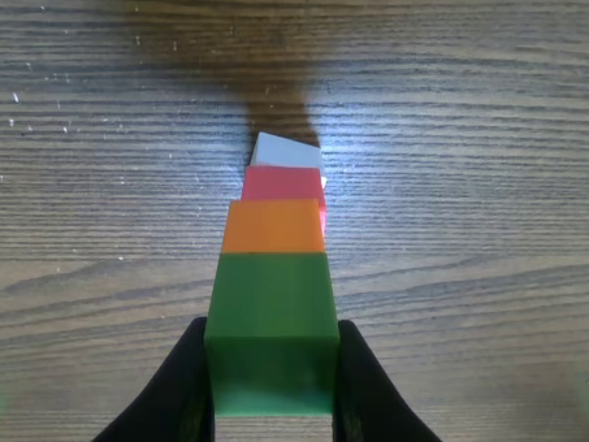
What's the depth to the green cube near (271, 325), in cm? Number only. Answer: 8.1
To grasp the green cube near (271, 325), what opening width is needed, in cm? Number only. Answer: 2.4
